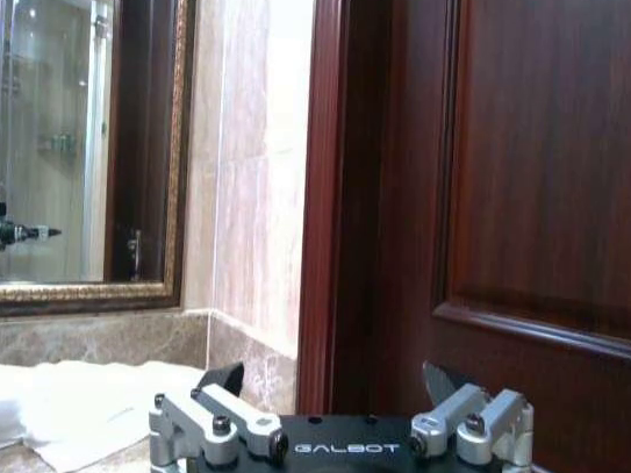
Query: Between the towel at (57, 405) and the point at (106, 180), what's the distance? No need to be exact.
Result: 52 inches
Query: Give me the depth of the towel at (57, 405). No need to be exact.
Result: 24 inches
Query: Estimate how far the point at (622, 288) lies from the point at (291, 387) in the physical scene. No need to be exact.
Result: 20 inches
Query: Say how much deeper the point at (422, 83) sits than the point at (522, 83). No need to be exact.
Result: 5 inches
Query: For my depth test, please say which of the point at (291, 387) and the point at (622, 288) is the farther object.
Result: the point at (291, 387)
Query: Which is farther from the spot the photo was taken from, the point at (106, 180) or the point at (404, 214)?
Result: the point at (106, 180)
Query: distance camera the point at (585, 355)
No need to be exact.
Result: 17 inches
